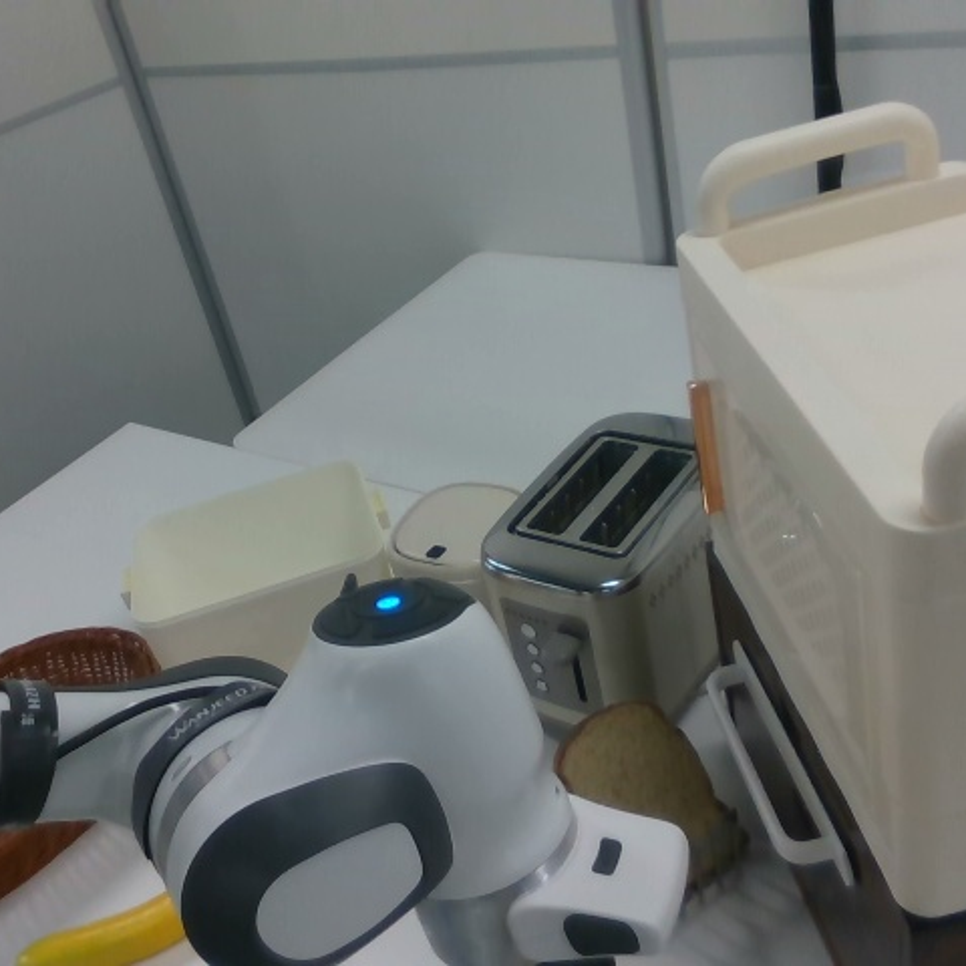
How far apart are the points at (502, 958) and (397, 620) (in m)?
0.17
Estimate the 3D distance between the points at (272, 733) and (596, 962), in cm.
20.4
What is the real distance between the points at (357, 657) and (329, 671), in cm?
1.5
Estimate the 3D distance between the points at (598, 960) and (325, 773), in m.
0.19
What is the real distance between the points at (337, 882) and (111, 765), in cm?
14.4
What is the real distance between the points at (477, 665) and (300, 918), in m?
0.12
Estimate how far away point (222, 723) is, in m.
0.55
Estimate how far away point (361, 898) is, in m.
0.49
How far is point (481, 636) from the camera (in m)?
0.52
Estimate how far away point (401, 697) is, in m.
0.50
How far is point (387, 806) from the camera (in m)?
0.49
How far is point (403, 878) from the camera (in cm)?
49.7
